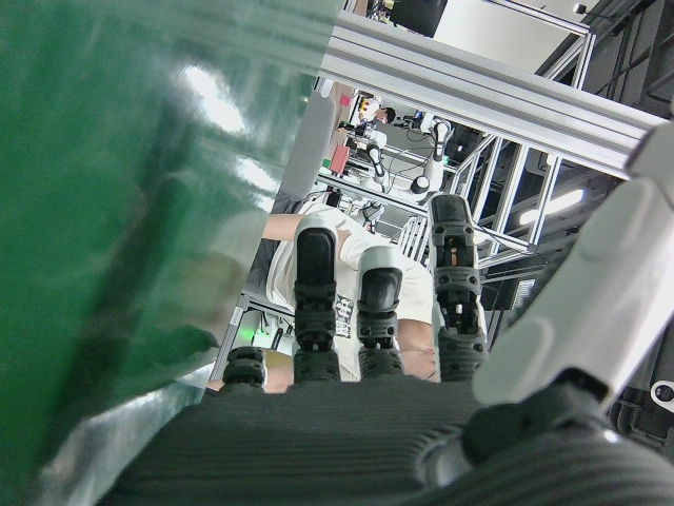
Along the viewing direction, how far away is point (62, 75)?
The camera is 6.5 centimeters from point (62, 75).
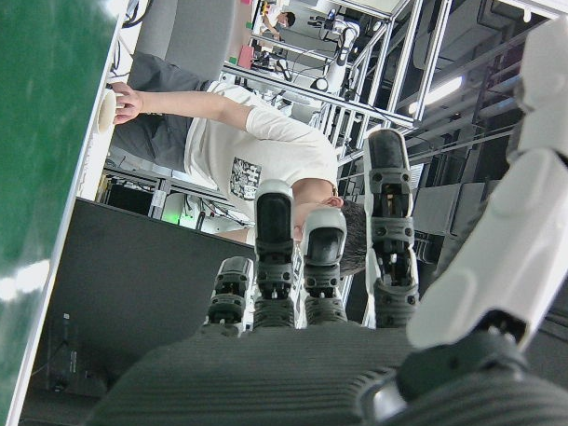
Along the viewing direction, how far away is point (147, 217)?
The camera is 56.8 centimeters from point (147, 217).
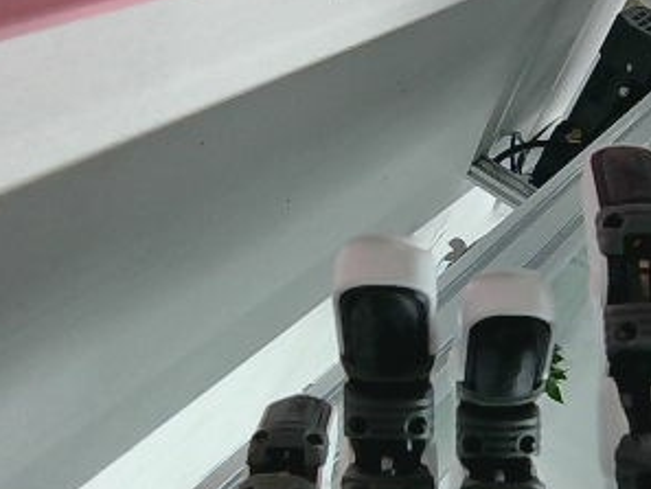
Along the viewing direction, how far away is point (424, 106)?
The camera is 82.5 centimeters from point (424, 106).
